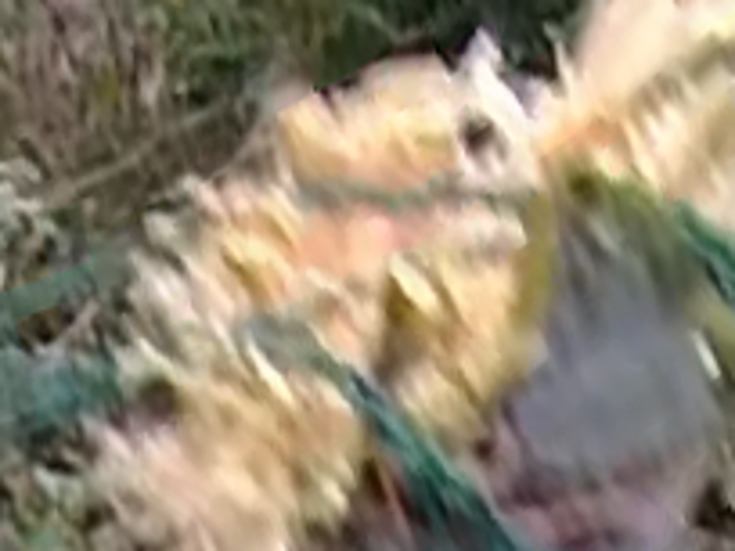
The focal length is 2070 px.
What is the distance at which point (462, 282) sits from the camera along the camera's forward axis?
0.505 ft

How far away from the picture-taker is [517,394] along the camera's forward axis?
0.491 ft

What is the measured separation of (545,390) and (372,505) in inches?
0.62

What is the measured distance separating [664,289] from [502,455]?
1.7 cm

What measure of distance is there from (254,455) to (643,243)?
0.033 meters

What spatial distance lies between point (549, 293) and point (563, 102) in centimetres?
3.0

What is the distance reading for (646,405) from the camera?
0.511ft

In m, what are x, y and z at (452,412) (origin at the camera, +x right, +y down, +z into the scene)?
(0.006, 0.010, 0.151)

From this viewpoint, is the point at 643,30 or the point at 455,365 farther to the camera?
the point at 643,30

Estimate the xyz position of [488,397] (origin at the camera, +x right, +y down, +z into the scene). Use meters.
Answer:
(0.009, 0.009, 0.150)

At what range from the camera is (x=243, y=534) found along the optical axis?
154 millimetres

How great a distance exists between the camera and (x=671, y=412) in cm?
15.8

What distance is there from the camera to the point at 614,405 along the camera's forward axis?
154 millimetres

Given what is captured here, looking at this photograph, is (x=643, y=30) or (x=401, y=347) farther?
(x=643, y=30)

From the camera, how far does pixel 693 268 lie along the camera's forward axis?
6.08 inches

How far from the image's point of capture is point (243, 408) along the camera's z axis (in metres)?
0.155

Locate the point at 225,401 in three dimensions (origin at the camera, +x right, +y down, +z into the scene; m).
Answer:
(-0.011, 0.009, 0.155)

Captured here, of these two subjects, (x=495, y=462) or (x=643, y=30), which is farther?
(x=643, y=30)

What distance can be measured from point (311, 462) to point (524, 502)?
0.016 meters

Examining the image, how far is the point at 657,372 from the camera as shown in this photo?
0.512 feet
